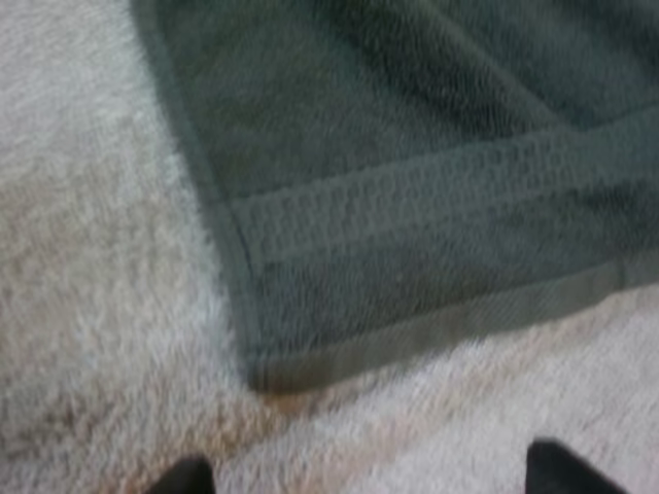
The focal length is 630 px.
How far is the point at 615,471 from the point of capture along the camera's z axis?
0.705 feet

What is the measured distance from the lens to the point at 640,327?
0.221 m

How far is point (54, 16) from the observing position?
0.571 ft

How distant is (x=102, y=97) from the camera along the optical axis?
6.87 inches

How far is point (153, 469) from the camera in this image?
0.170 m

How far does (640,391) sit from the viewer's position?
21.8cm

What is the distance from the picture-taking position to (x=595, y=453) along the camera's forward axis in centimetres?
21.3

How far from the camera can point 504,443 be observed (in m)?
0.203
